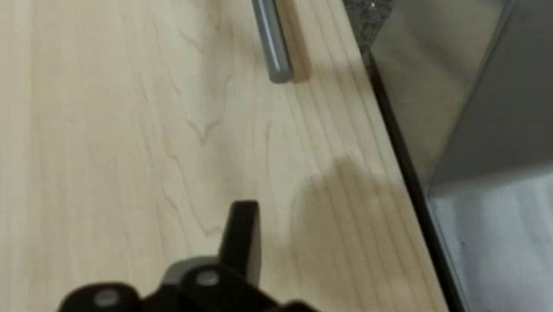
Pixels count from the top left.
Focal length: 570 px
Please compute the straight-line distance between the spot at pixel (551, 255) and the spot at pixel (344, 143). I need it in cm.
It's about 10.2 cm.
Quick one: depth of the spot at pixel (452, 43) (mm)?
Roughly 224 mm from the viewpoint.
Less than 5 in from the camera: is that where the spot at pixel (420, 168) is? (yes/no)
no
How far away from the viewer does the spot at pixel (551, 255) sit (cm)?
Around 22.9 cm.
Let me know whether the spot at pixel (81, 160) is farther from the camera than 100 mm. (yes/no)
yes
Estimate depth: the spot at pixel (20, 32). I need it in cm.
33.1 cm or so.
